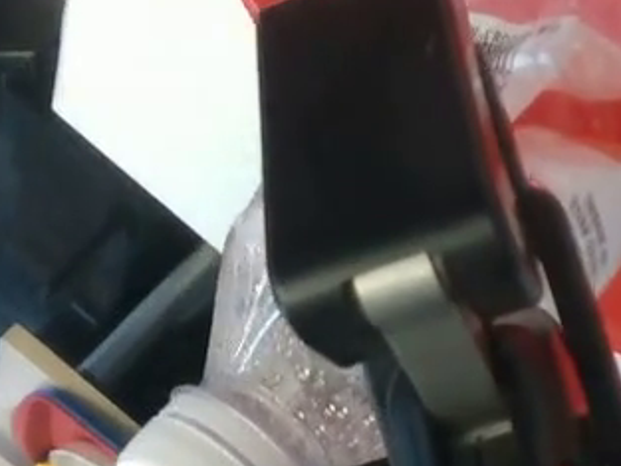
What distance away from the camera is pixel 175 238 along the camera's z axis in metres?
1.567

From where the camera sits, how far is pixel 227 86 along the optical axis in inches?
21.29

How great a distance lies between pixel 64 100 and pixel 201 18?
0.156 meters

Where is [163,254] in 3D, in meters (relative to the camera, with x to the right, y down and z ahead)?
(-0.192, 0.029, 1.584)

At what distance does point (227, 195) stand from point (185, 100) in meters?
0.059

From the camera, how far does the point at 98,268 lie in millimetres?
1563

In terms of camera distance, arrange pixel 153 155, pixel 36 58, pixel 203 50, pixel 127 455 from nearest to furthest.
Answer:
pixel 127 455 → pixel 203 50 → pixel 153 155 → pixel 36 58

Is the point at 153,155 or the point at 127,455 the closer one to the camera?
the point at 127,455

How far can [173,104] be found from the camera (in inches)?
22.87

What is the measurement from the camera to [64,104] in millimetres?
651

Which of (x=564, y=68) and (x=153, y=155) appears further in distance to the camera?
(x=153, y=155)

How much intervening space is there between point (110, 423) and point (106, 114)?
2.112 feet

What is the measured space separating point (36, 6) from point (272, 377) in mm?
2051

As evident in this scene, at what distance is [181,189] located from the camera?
2.085ft

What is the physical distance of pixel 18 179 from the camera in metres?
1.538

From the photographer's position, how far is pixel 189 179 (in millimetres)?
622

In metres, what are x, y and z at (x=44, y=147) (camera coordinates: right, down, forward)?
(-0.312, -0.099, 1.447)

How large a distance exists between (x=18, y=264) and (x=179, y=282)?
23.3 cm

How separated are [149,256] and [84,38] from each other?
3.204 ft

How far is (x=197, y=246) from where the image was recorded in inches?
65.18

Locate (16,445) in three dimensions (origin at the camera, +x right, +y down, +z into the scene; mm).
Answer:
(-334, 241, 1367)

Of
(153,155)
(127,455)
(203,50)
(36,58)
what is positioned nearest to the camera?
(127,455)

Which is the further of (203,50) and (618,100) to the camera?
(203,50)
